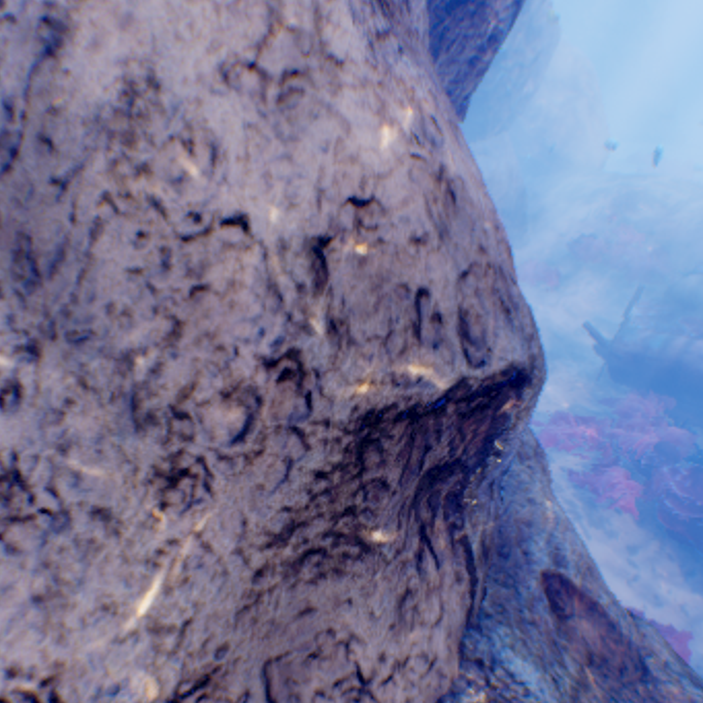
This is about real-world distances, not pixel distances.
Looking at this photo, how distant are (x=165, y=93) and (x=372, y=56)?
107 cm

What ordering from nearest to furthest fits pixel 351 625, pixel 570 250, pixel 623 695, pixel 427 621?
1. pixel 351 625
2. pixel 427 621
3. pixel 623 695
4. pixel 570 250

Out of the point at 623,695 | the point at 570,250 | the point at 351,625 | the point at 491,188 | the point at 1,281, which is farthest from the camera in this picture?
the point at 570,250

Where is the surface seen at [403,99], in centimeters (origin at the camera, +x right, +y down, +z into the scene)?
(26, -119, 348)

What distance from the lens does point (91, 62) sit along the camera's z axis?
2.84 m

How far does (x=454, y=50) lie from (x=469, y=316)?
15.6 ft

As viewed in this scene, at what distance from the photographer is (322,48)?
128 inches

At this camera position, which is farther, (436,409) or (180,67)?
(436,409)

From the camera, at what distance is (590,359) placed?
17596mm

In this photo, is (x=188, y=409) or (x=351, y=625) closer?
(x=188, y=409)

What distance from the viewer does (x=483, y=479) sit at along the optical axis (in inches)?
153

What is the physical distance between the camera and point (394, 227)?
3267mm

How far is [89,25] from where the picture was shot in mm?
2864

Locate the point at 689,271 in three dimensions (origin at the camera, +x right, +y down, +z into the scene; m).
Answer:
(9.80, -2.17, 19.37)

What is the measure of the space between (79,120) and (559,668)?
364cm

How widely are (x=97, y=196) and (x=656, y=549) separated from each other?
11593mm

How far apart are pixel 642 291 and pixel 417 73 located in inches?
761

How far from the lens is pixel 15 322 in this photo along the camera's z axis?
2857 mm

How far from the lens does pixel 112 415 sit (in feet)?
9.34

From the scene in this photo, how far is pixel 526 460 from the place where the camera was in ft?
17.9

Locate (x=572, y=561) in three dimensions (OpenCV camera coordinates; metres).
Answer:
(1.64, 1.57, 4.64)

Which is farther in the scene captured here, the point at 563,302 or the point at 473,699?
the point at 563,302

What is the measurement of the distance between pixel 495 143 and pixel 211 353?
2048 cm
